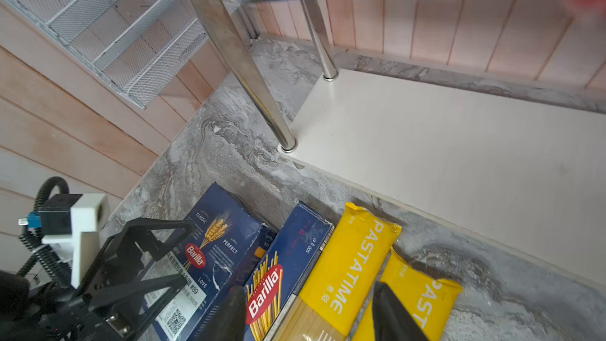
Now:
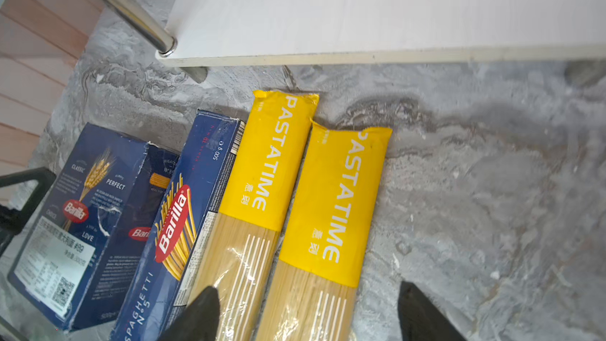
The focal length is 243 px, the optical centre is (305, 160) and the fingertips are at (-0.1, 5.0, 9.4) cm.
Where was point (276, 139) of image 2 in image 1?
[361, 255]
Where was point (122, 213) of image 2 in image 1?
[232, 274]
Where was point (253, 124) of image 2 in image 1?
[342, 232]
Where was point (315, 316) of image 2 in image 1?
out of view
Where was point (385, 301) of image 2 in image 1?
out of view
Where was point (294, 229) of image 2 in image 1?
out of view
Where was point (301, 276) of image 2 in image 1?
out of view
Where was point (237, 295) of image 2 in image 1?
out of view
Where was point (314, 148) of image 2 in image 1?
[391, 276]
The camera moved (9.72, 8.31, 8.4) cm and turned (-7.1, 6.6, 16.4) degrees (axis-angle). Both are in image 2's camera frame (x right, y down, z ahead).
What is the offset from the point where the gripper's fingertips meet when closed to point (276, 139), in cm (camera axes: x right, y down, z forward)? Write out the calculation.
In image 1: (361, 255)
Lens distortion: small
Without the rotation = (361, 255) rotated by (7.1, -6.6, -16.4) degrees = (350, 206)
Disparity in x = 350 − 276 = 74 px
Pixels from centre = 350 − 305 = 45 px
Depth = (focal length × move right − pixels from centre × move ahead) ÷ disparity = (243 × 9.72 − 45 × 8.4) ÷ 74 = (2361.96 − 378) ÷ 74 = 1983.96 ÷ 74 = 26.8 cm
Right of the camera ≈ -3.1 cm
Down from the camera ≈ -2.2 cm
Offset = (right, down, depth) − fingertips = (-3.1, -2.2, 26.8) − (-0.1, 5.0, 9.4) = (-3.0, -7.2, 17.4) cm
Between the fingers? no
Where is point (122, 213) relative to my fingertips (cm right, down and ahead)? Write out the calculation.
In image 1: (232, 274)
Lens distortion: small
Without the rotation = (232, 274) rotated by (7.1, -6.6, -16.4) degrees = (236, 262)
Disparity in x = 236 − 122 = 114 px
Pixels from centre = 236 − 305 = -69 px
Depth = (focal length × move right − pixels from centre × move ahead) ÷ disparity = (243 × 9.72 − (-69) × 8.4) ÷ 114 = (2361.96 − (-579.6)) ÷ 114 = 2941.56 ÷ 114 = 25.8 cm
Right of the camera ≈ -19.4 cm
Down from the camera ≈ 5.3 cm
Offset = (right, down, depth) − fingertips = (-19.4, 5.3, 25.8) − (-0.1, 5.0, 9.4) = (-19.3, 0.3, 16.4) cm
Between the fingers? no
